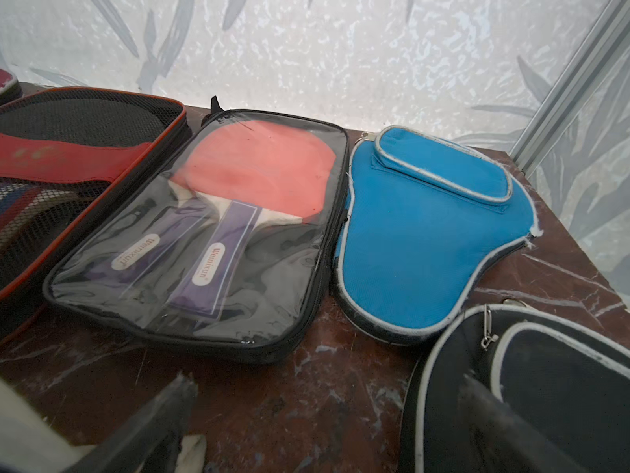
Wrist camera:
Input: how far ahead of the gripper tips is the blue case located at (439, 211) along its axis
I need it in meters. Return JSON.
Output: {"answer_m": 0.165}
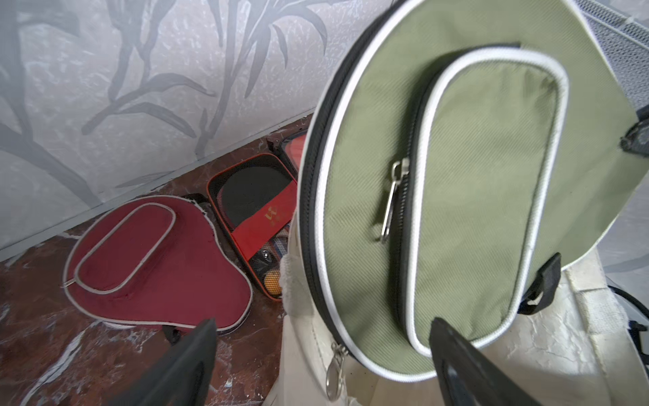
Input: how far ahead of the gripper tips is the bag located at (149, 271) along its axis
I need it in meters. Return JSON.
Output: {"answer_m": 0.207}
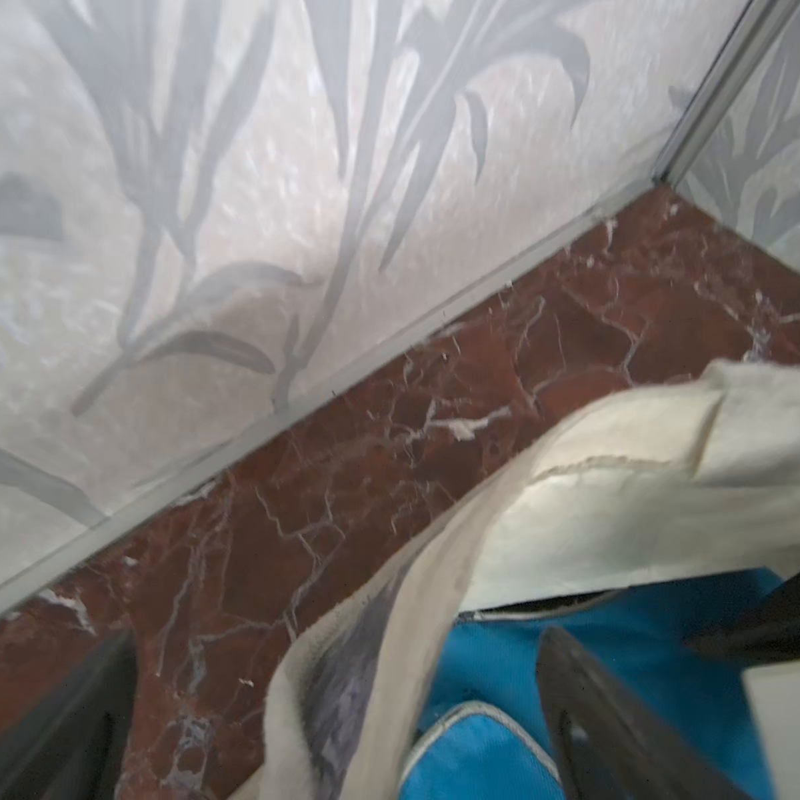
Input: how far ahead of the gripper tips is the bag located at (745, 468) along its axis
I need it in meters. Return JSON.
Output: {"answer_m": 0.058}
